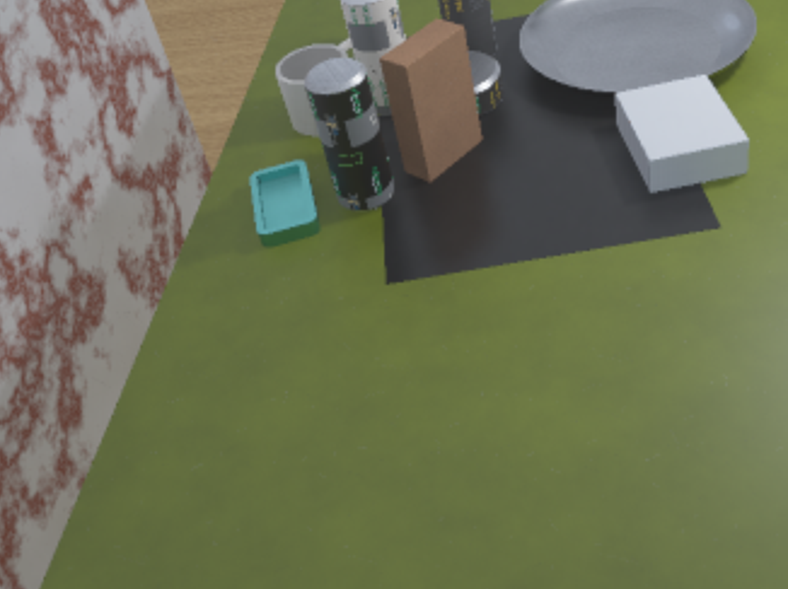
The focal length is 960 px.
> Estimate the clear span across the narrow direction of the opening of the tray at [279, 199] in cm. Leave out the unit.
4.1
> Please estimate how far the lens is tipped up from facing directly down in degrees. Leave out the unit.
47
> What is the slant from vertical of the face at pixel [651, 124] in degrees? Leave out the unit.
90
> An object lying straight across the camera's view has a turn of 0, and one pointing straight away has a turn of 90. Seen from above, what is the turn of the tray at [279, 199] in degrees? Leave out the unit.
79
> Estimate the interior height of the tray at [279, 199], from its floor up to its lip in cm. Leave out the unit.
1.0
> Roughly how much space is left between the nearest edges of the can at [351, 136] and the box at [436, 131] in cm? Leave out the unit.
1.9
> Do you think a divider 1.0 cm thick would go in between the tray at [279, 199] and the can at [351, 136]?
Yes.
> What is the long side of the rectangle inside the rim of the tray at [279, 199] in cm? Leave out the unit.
8.6
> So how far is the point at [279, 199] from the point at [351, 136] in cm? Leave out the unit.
12.2
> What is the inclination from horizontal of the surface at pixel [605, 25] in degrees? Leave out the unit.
1
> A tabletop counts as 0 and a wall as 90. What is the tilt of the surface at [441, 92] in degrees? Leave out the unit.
90
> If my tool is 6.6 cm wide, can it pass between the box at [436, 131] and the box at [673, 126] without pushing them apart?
Yes.
